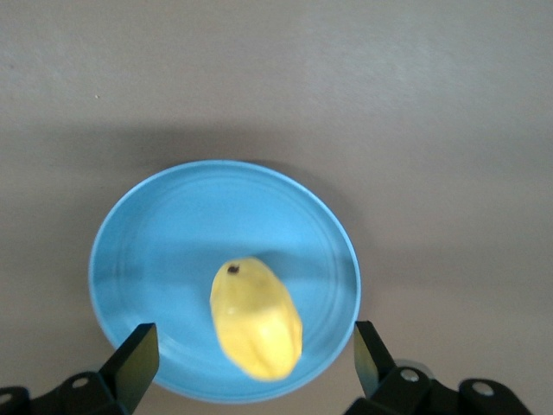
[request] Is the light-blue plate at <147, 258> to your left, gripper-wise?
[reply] Yes
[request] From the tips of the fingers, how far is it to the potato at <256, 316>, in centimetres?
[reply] The gap is 4.8 centimetres.
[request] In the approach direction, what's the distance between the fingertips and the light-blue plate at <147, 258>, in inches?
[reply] About 3.7 inches along the axis.
